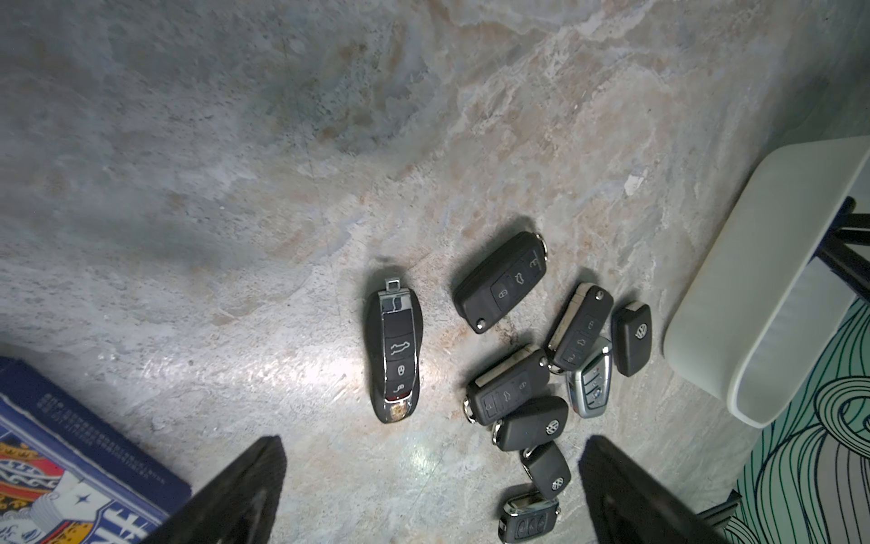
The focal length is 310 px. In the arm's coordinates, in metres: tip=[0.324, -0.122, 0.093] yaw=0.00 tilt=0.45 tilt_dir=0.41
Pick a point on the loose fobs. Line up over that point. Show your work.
Loose fobs: pixel (394, 349)
Where the gripper would land: (375, 344)
Offset right in the picture ≈ 0.009 m
Offset up in the picture ≈ -0.003 m
Picture right, in the arm's axes = (cos(yaw), sin(yaw)) = (cos(0.00), sin(0.00)) = (1.000, 0.000)
Picture up, in the arm's axes = (-sin(yaw), cos(yaw)) = (0.000, 1.000)
Move = offset right × picture right + offset up × picture up = 0.009 × (1.000, 0.000) + (-0.003) × (0.000, 1.000) = (0.009, -0.003) m
New position = tip + move = (0.324, -0.122) + (0.009, -0.003) = (0.333, -0.125) m
Distance to move = √(0.009² + (-0.003)²) = 0.009 m
Already lined up (within 0.02 m)? 0.009 < 0.02, so yes
